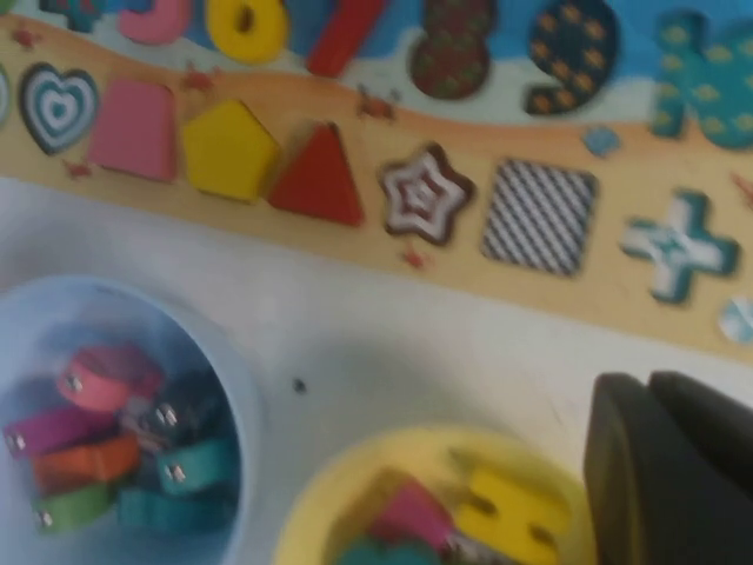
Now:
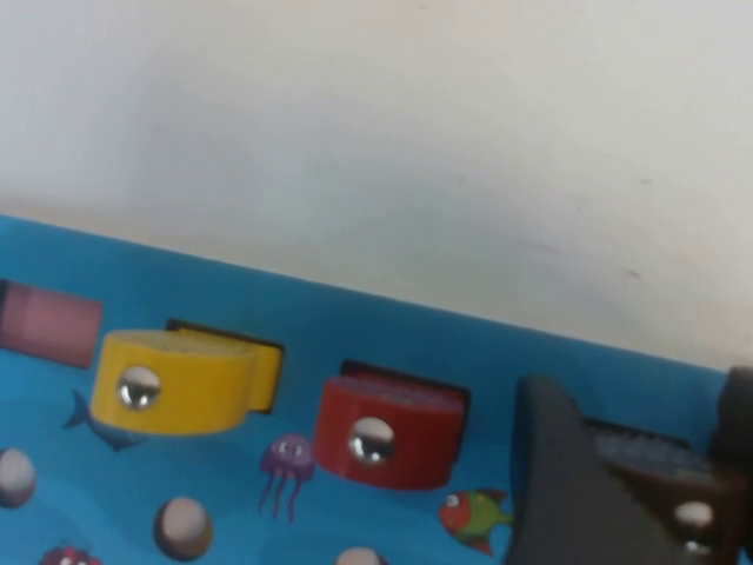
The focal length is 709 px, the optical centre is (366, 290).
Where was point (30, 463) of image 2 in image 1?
out of view
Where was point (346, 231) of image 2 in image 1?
out of view
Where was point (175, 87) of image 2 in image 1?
out of view
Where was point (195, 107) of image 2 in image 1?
out of view
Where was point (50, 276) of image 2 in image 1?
out of view
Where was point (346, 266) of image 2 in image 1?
out of view
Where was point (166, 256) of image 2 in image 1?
out of view
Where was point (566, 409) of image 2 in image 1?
on the gripper
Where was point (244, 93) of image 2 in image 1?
out of view
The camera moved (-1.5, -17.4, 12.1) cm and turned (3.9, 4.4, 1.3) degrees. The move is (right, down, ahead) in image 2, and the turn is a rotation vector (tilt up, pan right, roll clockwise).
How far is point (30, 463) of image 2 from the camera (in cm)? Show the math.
Match in image 1: out of view, so can't triangulate
Depth by eye ≈ 15.4 cm
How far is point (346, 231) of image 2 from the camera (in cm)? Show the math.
Match in image 1: out of view, so can't triangulate
Depth by eye ≈ 14.8 cm
